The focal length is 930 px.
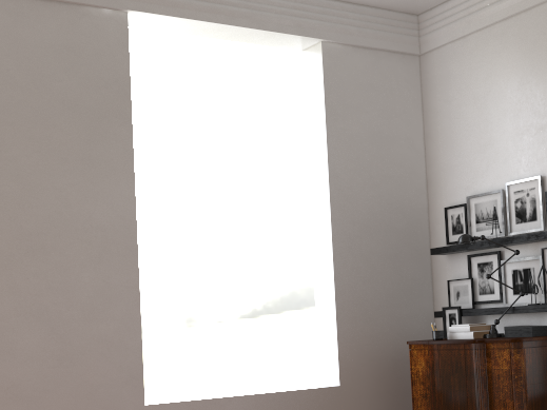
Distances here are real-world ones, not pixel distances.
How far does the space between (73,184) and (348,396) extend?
2692 mm

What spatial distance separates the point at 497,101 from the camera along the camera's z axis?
24.0ft

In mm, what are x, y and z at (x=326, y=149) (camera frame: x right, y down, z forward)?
(427, -446, 7565)

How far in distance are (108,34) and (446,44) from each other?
2.83m

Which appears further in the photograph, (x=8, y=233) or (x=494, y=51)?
(x=494, y=51)

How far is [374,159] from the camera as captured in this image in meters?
7.78

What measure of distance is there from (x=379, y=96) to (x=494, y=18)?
115 cm

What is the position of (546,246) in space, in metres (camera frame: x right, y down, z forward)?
(2.02, 0.30, 6.79)

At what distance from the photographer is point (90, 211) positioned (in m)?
6.50

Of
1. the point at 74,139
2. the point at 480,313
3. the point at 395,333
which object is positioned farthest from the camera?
the point at 395,333

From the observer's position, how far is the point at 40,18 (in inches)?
257

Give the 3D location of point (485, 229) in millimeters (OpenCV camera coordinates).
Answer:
(1680, 189, 7323)

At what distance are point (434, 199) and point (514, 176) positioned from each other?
3.17 feet

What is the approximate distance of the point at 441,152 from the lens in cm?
788

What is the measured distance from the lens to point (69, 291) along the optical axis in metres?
6.35

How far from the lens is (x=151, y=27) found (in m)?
7.21

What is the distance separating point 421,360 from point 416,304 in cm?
86

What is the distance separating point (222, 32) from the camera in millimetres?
7361

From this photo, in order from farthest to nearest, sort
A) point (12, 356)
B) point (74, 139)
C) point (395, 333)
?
point (395, 333) → point (74, 139) → point (12, 356)

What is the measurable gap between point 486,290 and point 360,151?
1536 millimetres

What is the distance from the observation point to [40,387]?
616cm

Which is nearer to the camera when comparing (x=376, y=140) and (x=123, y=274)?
(x=123, y=274)

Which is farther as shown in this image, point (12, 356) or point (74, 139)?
point (74, 139)
